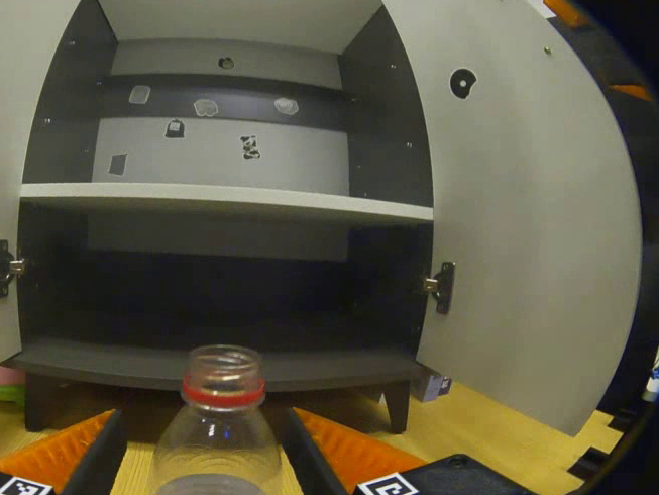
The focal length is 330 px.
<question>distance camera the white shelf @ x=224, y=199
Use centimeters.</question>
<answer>It's about 27.9 centimeters away.</answer>
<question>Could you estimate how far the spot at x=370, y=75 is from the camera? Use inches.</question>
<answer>Close to 20.3 inches.</answer>
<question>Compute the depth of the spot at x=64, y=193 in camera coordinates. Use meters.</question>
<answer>It's roughly 0.218 meters from the lens.</answer>
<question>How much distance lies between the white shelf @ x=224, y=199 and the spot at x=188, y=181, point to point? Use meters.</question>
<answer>~0.292 meters</answer>
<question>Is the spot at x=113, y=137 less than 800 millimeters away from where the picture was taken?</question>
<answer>Yes</answer>
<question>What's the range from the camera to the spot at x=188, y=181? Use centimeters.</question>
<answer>Maybe 51.6 centimeters.</answer>
